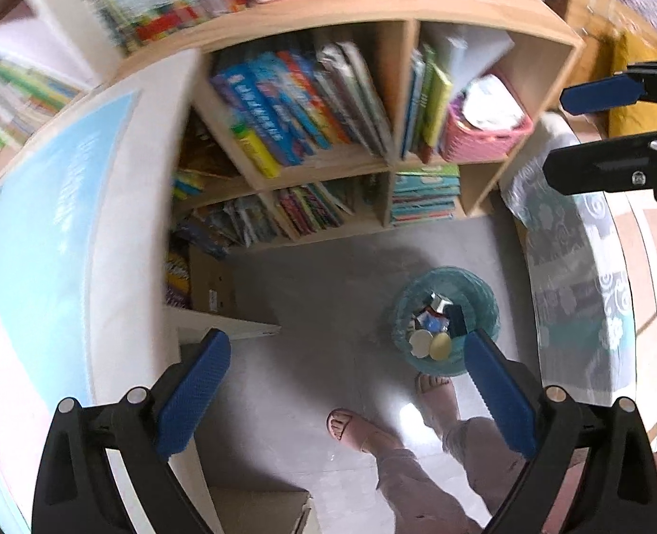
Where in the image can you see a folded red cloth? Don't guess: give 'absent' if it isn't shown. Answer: absent
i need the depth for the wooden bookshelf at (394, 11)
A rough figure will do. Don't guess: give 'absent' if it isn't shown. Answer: around 0.23 m
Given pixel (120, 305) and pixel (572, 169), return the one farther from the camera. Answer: pixel (120, 305)
